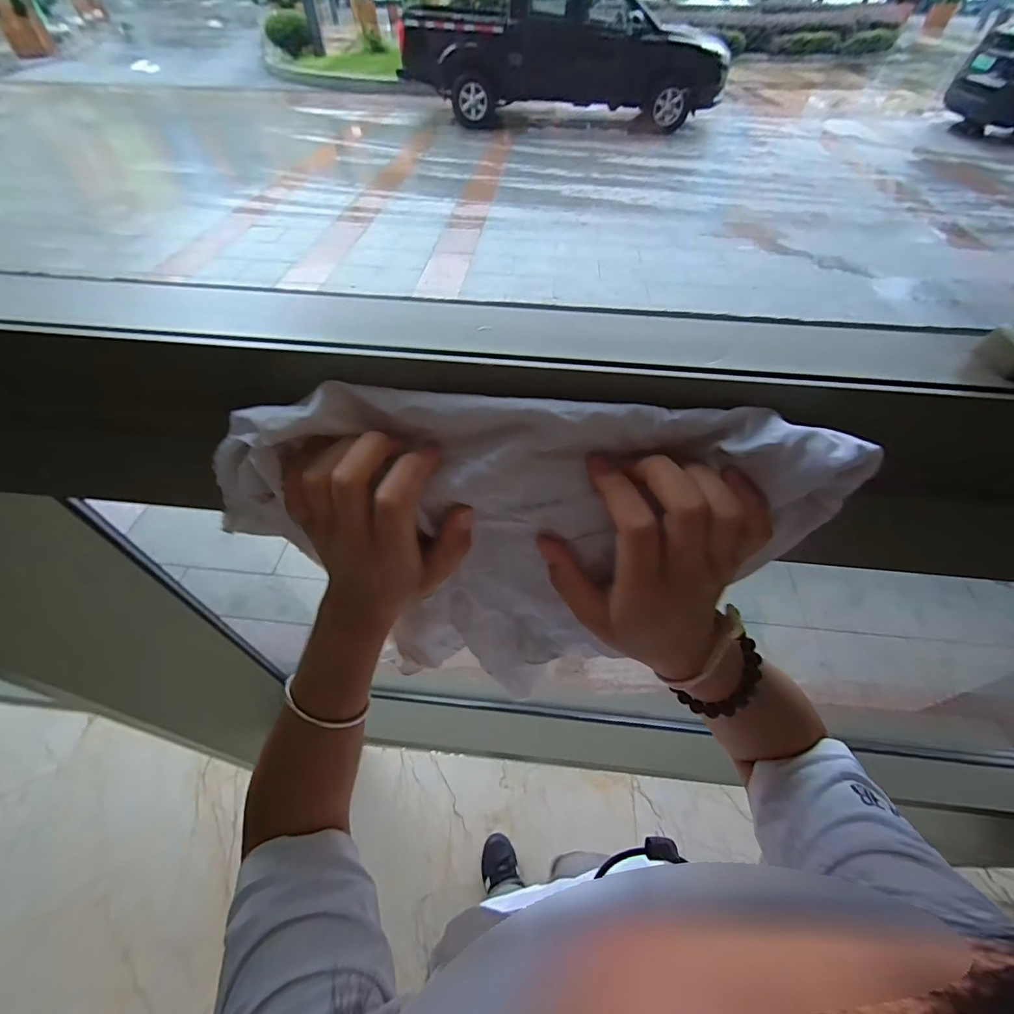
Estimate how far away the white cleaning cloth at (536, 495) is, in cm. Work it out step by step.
Opposite edges: (218, 445), (862, 486)
Real size ≈ 41.6 cm
Size in pixels = √((862 − 218)² + (486 − 445)²) = 645 px
Focal length ≈ 440 px
Depth = focal length × real size / size in pixels = 440 × 41.6 / 645 = 28.4 cm
